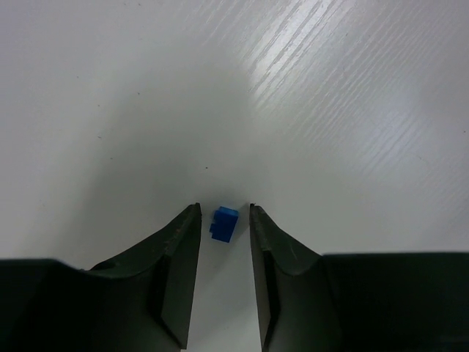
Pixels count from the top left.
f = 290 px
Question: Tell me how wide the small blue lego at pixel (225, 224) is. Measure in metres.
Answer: ~0.013 metres

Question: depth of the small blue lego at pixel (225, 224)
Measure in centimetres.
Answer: ~14.7 centimetres

